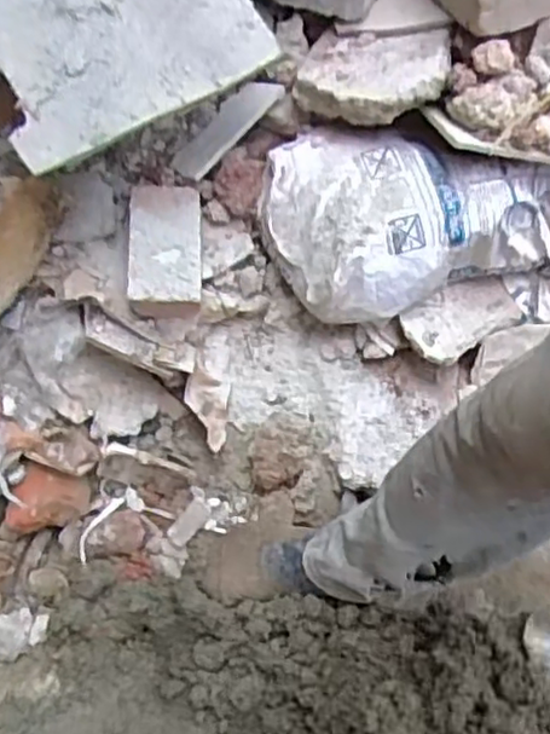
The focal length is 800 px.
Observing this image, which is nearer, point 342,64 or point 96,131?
point 96,131

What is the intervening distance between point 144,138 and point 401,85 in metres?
0.33

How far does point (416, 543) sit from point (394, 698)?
0.16 m

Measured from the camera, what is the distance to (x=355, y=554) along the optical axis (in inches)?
35.28

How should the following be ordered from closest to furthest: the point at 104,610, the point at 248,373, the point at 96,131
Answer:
the point at 96,131, the point at 104,610, the point at 248,373

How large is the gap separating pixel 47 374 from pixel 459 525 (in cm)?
49.9

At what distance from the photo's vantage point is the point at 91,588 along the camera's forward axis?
90.9cm

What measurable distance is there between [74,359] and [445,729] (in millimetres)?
579

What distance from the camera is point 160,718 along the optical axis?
913mm

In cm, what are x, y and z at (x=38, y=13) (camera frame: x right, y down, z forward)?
(-24.9, -37.2, 85.7)

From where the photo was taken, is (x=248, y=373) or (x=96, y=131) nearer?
(x=96, y=131)

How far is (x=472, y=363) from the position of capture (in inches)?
41.96

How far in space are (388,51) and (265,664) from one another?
731 mm

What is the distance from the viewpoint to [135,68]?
0.85 meters

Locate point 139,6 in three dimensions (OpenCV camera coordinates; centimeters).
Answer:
(-14.6, -38.9, 87.6)

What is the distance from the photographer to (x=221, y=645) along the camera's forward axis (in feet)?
3.01

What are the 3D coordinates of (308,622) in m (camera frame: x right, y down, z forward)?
(0.040, 0.297, 0.923)

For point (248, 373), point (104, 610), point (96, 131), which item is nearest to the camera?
point (96, 131)

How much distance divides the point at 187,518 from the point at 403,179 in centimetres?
47.9

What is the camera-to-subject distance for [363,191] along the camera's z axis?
0.93 meters

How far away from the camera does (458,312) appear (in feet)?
3.37

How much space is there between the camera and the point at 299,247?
0.96 meters
